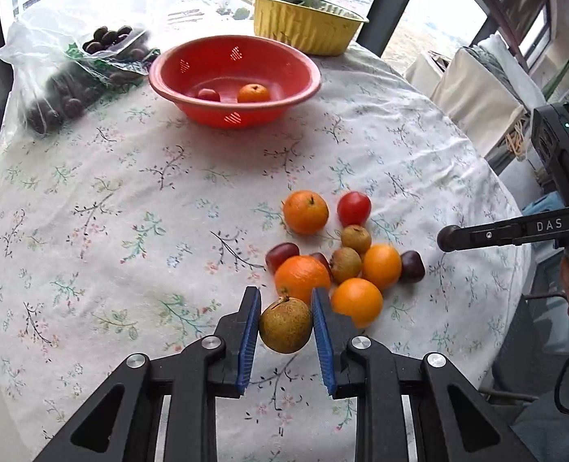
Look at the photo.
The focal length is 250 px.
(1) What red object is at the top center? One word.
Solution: Colander
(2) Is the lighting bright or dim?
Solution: Bright, likely daylight
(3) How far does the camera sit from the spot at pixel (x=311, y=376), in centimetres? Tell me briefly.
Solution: 16.7 cm, roughly.
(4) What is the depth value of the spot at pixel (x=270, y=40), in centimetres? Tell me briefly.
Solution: Estimated at 28.0 cm.
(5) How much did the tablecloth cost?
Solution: Can't tell from the photo
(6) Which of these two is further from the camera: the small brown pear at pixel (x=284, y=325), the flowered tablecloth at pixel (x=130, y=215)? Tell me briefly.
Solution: The farther one is the flowered tablecloth.
